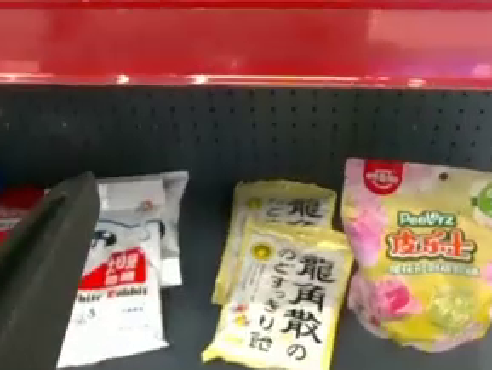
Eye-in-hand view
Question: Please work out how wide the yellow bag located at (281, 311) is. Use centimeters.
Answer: 11.8

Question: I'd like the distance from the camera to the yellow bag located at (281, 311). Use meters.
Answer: 0.596

